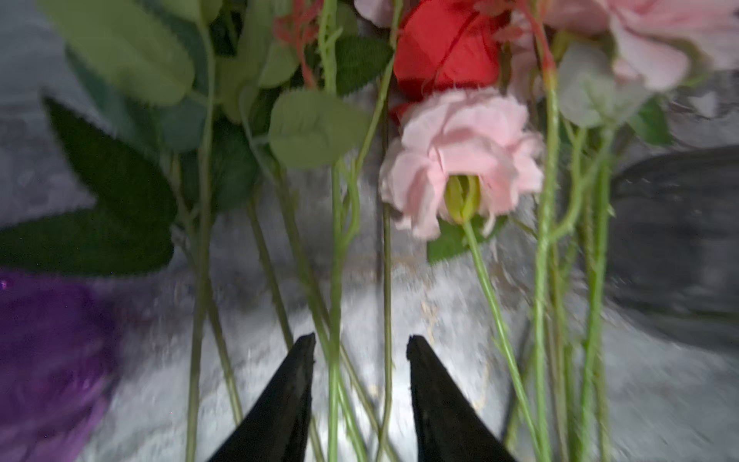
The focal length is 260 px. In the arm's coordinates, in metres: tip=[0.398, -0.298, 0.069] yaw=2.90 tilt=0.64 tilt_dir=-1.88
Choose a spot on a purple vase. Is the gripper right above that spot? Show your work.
Purple vase: pixel (57, 343)
Where the gripper would land: (356, 328)
Offset right in the image ≈ -0.124 m
Offset up in the image ≈ 0.005 m (measured in the arm's xy plane; from this camera angle, the point appears below the landing spot)
Image right, in the arm's axes = (cos(yaw), sin(yaw)) = (cos(2.90), sin(2.90)) = (-0.971, 0.239)
Image up, in the arm's axes = (-sin(yaw), cos(yaw)) = (-0.239, -0.971)
Move = offset right × image right + offset up × image up = -0.124 × (-0.971, 0.239) + 0.005 × (-0.239, -0.971) = (0.119, -0.034) m
Goal = tip + move = (0.398, -0.298) + (0.119, -0.034) = (0.517, -0.332) m
Distance to move = √(0.119² + (-0.034)²) = 0.124 m
Lined up (within 0.02 m)? 0.124 ≥ 0.02, so no
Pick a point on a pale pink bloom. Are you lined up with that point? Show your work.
Pale pink bloom: pixel (465, 133)
Where the gripper would land: (356, 328)
Offset right in the image ≈ 0.042 m
Offset up in the image ≈ 0.083 m
Image right, in the arm's axes = (cos(yaw), sin(yaw)) = (cos(2.90), sin(2.90)) = (-0.971, 0.239)
Image up, in the arm's axes = (-sin(yaw), cos(yaw)) = (-0.239, -0.971)
Move = offset right × image right + offset up × image up = 0.042 × (-0.971, 0.239) + 0.083 × (-0.239, -0.971) = (-0.061, -0.071) m
Goal = tip + move = (0.398, -0.298) + (-0.061, -0.071) = (0.337, -0.369) m
Distance to move = √((-0.061)² + (-0.071)²) = 0.094 m
Lined up (within 0.02 m)? 0.094 ≥ 0.02, so no
